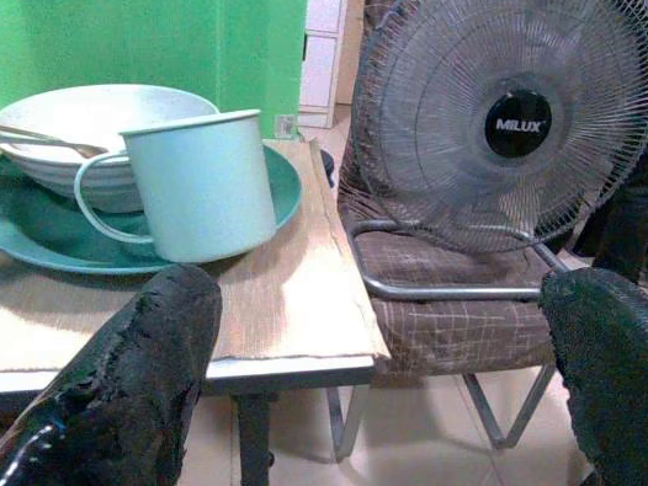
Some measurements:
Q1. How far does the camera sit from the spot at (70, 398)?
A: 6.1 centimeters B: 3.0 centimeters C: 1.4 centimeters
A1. A

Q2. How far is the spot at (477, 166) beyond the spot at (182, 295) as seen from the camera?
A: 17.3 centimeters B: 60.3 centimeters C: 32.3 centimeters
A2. B

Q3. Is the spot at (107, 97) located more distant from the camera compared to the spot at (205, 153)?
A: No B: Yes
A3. B

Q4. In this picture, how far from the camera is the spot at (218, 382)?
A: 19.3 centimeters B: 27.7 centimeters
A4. B

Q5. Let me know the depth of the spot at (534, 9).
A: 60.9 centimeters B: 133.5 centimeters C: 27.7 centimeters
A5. A

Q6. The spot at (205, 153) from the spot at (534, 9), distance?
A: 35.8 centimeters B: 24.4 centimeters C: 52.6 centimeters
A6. C

